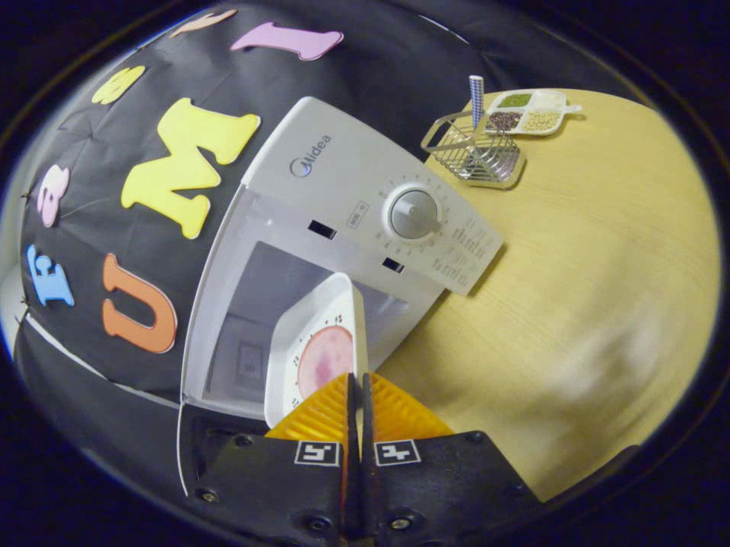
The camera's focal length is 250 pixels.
Query: Please compute the straight-line distance between the spot at [512, 285] and the spot at [188, 296]. In centimetres, please. Digits only.
Result: 71.6
Query: Estimate how far from the lens the spot at [404, 454] is. In centimetres, please. Digits only.
Result: 5.5
Query: Estimate the distance that separates the spot at [404, 454] and the spot at [188, 166]. In centimetres, please. Digits only.
Result: 67.0
Query: Find the depth of the spot at [188, 296]. In centimetres, please. Digits only.
Result: 54.0
Query: Looking at this photo, what's the depth of the spot at [227, 275] (centimetres)? Digits only.
Result: 18.1
